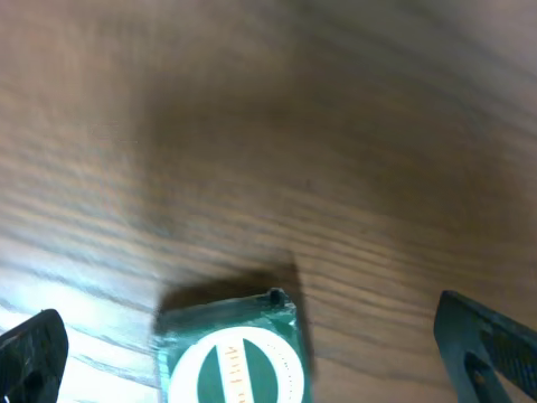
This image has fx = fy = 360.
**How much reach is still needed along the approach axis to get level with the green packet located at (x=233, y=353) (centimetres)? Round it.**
4 cm

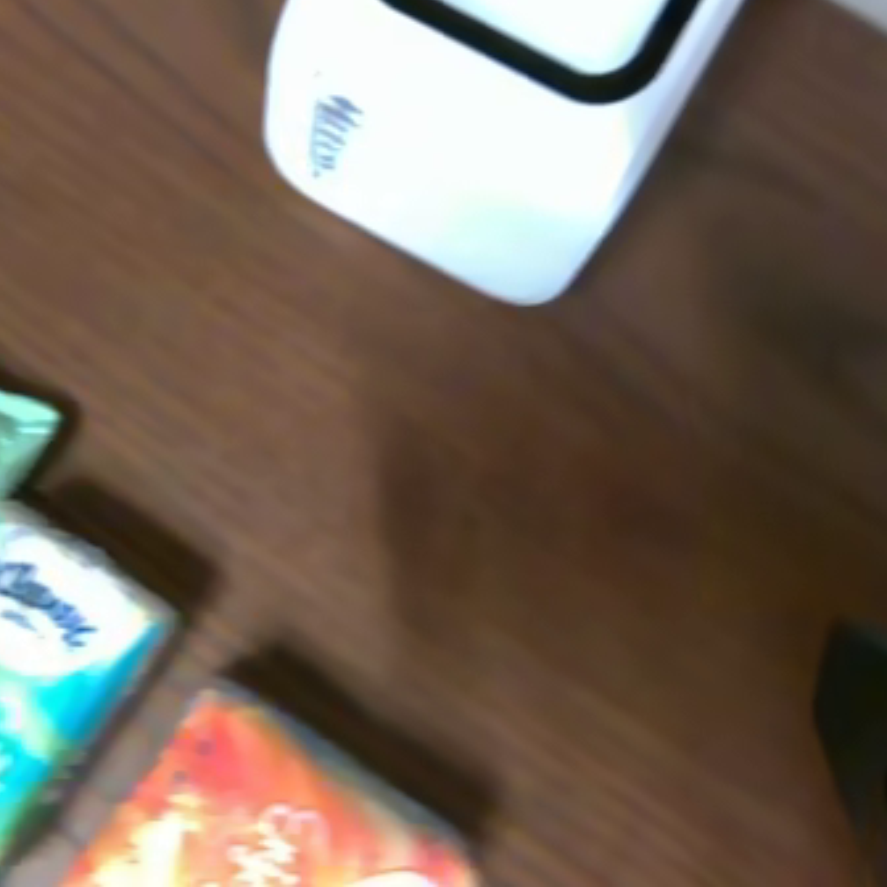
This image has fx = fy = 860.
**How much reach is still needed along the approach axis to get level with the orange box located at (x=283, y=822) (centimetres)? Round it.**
5 cm

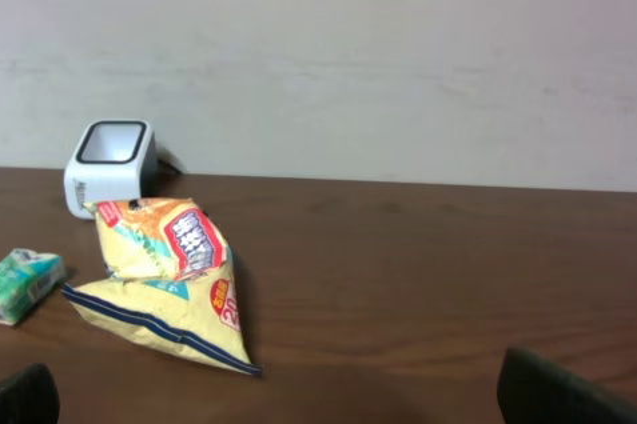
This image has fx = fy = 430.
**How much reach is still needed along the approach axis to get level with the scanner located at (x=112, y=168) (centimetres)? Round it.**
40 cm

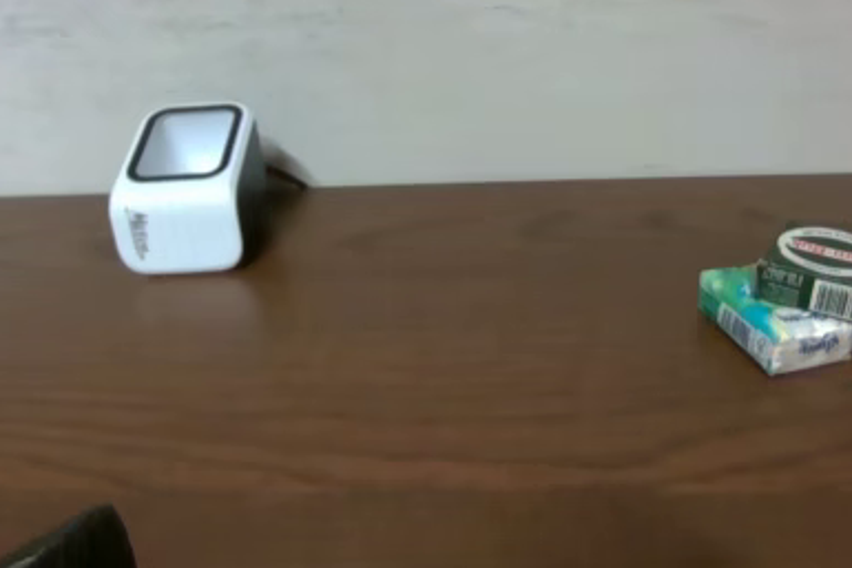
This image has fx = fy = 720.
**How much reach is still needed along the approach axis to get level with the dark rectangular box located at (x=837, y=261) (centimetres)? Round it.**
28 cm

